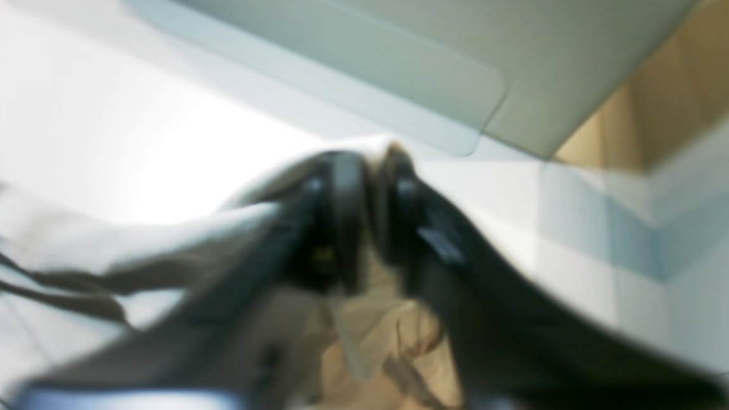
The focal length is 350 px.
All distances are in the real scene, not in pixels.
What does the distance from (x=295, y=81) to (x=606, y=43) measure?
15.20 inches

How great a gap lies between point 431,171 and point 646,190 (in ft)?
1.049

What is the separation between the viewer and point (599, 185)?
1.606ft

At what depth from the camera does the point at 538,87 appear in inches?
16.37

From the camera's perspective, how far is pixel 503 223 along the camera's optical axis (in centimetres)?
43.2

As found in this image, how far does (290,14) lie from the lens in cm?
48.2

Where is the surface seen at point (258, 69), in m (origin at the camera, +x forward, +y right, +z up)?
(0.506, -0.153, 0.197)

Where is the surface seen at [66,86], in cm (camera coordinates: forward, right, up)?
(43.4, -36.7, 14.7)

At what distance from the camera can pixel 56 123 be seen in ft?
1.328

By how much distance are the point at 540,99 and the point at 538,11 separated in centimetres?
10.9

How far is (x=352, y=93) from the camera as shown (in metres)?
0.512

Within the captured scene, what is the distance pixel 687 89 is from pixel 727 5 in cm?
11.3

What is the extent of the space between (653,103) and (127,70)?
30.34 inches

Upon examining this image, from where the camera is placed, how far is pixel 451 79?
45.7 centimetres

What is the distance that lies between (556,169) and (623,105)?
23.7 cm

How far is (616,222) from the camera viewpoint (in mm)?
453

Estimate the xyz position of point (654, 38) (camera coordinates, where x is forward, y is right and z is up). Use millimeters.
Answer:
(326, 286, 164)

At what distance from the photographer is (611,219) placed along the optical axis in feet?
1.504
